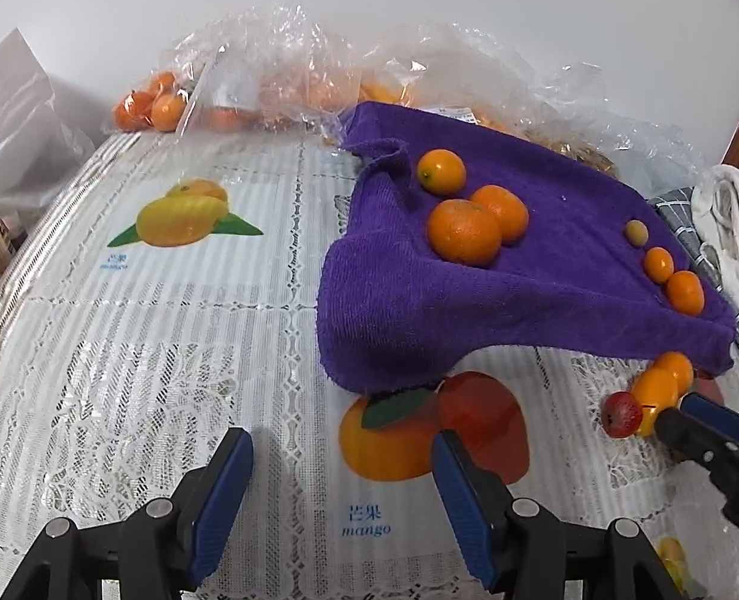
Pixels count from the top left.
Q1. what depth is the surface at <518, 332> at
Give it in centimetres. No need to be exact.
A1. 17 cm

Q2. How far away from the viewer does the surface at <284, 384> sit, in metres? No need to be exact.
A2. 0.14 m

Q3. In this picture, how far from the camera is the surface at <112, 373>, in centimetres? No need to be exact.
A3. 12 cm

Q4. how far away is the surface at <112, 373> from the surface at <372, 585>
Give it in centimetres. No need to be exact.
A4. 13 cm

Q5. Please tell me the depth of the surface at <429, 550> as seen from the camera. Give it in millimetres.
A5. 104 mm

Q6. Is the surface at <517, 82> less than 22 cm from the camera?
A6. no

